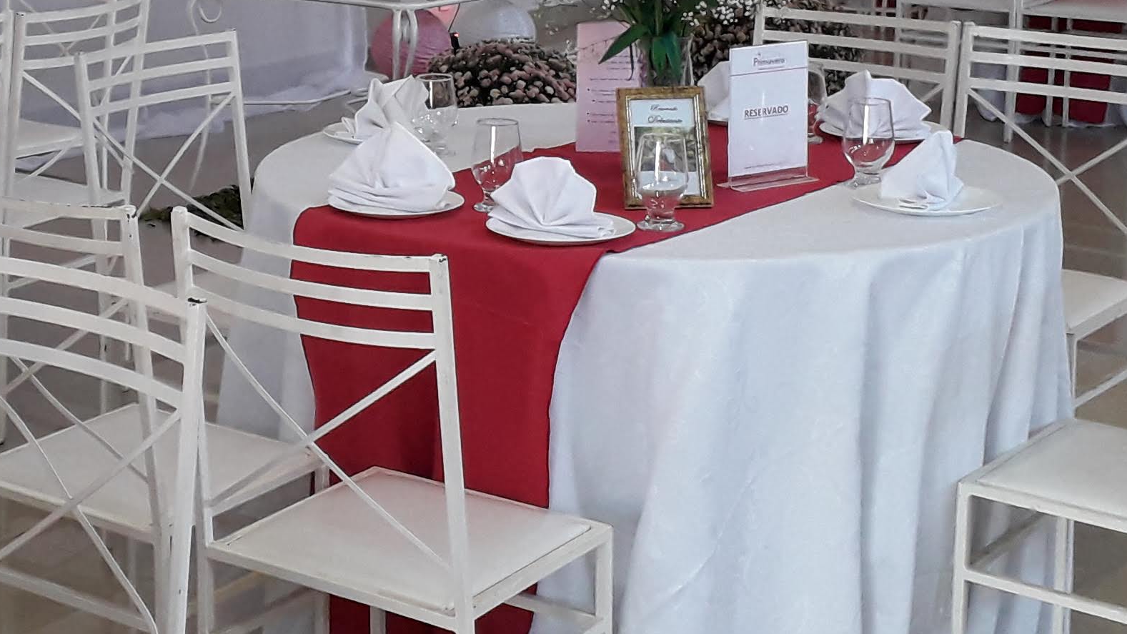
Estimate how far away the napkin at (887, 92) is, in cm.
379.8
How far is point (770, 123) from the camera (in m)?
3.530
